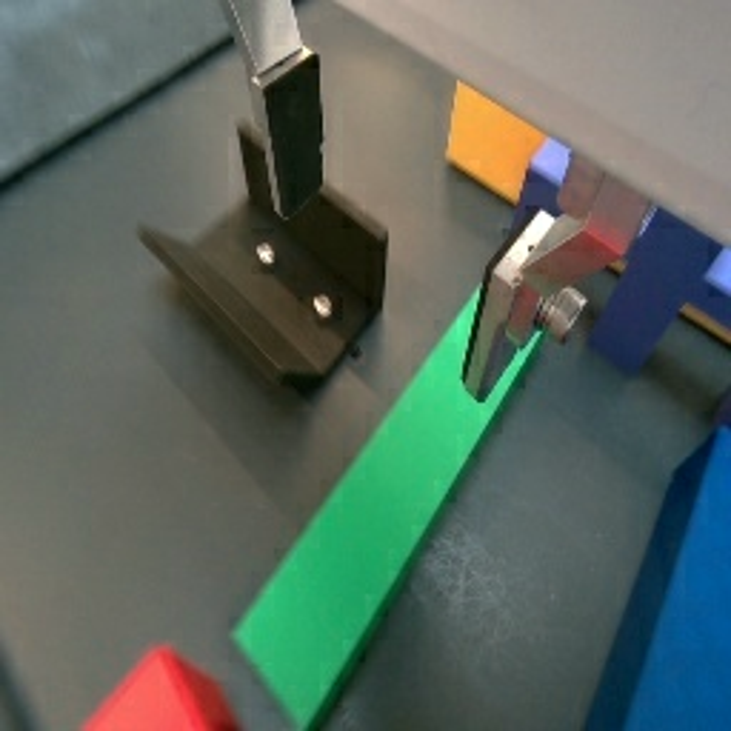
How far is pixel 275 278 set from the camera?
0.282 m

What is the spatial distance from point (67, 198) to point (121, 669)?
25.8cm

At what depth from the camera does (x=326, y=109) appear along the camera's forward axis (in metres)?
0.374

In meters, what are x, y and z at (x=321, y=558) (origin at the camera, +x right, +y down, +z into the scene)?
(-0.014, 0.058, 0.178)

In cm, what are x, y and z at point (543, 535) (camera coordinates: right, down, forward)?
(9.2, 6.3, 21.9)

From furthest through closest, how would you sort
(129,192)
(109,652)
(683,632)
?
(129,192)
(109,652)
(683,632)

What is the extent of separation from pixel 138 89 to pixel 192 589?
0.321 meters

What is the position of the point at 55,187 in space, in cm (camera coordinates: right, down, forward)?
(-22.6, -10.0, 33.0)

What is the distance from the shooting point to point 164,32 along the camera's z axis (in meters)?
0.383

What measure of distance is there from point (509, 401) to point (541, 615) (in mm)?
86

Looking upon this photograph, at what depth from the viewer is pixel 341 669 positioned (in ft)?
0.532

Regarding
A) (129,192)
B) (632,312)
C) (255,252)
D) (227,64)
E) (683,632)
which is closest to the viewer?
(683,632)

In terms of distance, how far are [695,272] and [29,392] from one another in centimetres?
35.2

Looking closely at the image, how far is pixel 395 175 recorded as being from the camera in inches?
13.28

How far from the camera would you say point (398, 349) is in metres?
0.267

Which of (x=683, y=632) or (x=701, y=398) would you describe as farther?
(x=701, y=398)

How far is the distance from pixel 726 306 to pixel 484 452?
12.2 centimetres

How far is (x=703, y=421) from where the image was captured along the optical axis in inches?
9.75

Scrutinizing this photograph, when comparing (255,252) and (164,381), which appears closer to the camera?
(164,381)

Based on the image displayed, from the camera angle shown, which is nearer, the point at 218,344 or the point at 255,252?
the point at 218,344

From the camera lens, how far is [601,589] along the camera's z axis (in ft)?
0.684

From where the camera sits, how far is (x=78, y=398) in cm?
25.2

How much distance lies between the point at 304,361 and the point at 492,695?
0.152 meters
